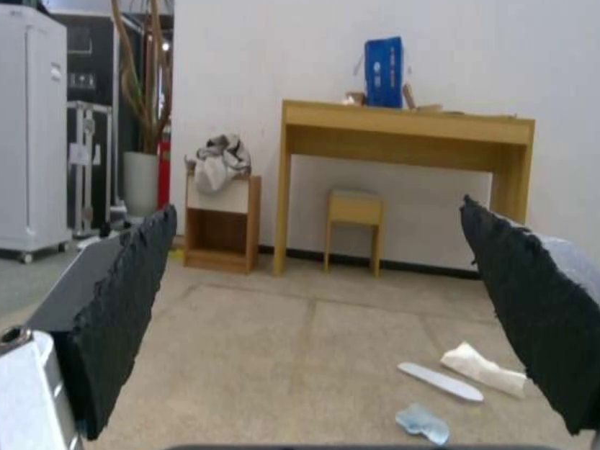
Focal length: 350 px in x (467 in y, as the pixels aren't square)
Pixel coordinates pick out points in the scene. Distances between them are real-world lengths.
point column 278, row 17 distance from point column 528, row 210	1.9 m.
sensor-to-point column 196, row 378 distance	1.1 m.
3D dist point column 196, row 378 to point column 431, row 199	1.8 m.
distance from camera to point column 528, row 210	2.3 m.
point column 33, row 212 depth value	1.9 m.
